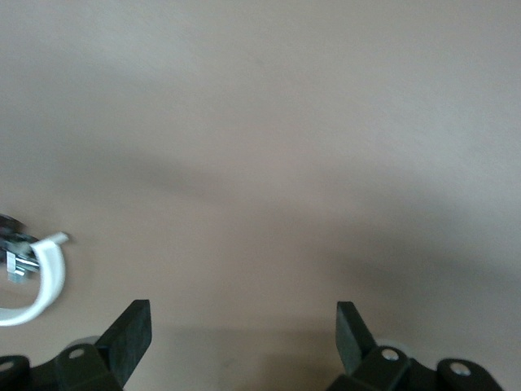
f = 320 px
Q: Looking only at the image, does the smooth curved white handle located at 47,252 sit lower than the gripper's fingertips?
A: No.
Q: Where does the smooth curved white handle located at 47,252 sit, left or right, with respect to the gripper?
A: Easy: left.
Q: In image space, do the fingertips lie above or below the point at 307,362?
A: In the camera image, the fingertips are above the point at 307,362.
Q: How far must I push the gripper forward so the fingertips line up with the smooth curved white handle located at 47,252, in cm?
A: I'd say 20.0 cm.
